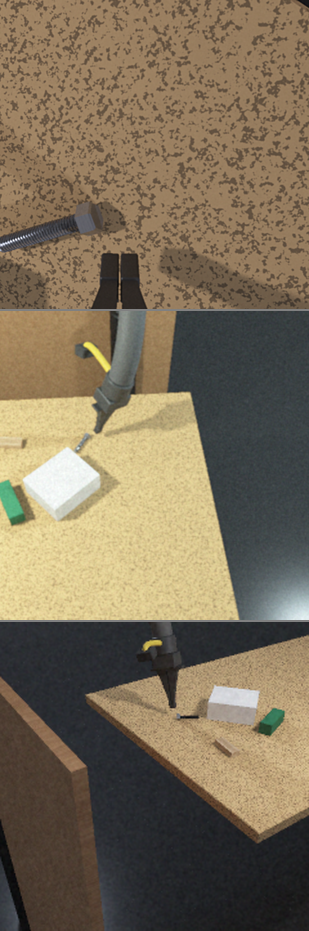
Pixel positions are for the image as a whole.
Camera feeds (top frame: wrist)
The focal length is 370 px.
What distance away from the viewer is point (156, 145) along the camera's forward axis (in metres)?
0.19

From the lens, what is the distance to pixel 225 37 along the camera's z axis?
17.8 cm

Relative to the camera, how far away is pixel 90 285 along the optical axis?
21.1 centimetres

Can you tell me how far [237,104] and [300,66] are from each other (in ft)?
0.10

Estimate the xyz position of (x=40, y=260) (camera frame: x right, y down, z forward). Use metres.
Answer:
(-0.067, 0.063, 0.213)

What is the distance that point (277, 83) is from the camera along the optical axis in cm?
17.8

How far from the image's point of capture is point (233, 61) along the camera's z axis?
0.18 m

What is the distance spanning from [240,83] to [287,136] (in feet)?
0.11

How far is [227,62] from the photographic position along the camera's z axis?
180 millimetres

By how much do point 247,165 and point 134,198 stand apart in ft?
0.20

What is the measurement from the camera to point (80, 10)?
187 millimetres

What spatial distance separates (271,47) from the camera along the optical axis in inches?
6.93

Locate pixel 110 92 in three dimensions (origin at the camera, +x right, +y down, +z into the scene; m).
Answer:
(-0.022, -0.032, 0.191)

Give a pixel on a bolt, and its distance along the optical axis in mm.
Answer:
(79, 221), 188 mm

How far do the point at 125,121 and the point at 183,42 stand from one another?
48 millimetres
